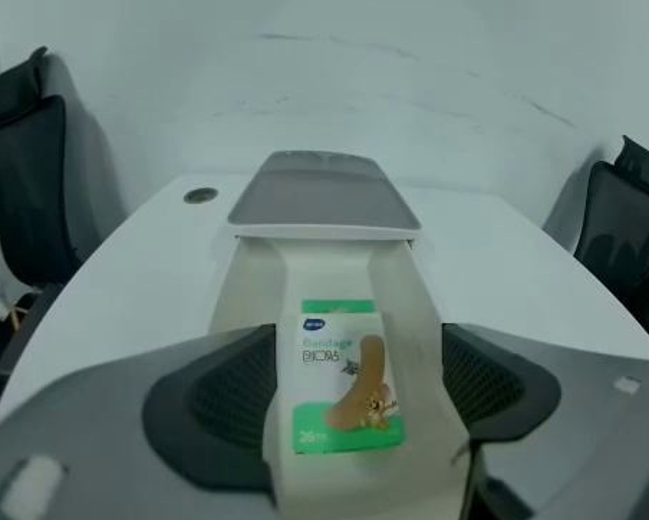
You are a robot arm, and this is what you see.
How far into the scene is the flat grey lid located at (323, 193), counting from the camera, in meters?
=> 0.250 meters
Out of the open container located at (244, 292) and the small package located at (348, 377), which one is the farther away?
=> The open container
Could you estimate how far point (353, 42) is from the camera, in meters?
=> 0.300 meters
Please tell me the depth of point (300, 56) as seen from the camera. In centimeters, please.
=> 32.3 centimeters
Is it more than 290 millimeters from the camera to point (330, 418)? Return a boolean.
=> False
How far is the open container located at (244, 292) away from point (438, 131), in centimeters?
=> 53.2 centimeters
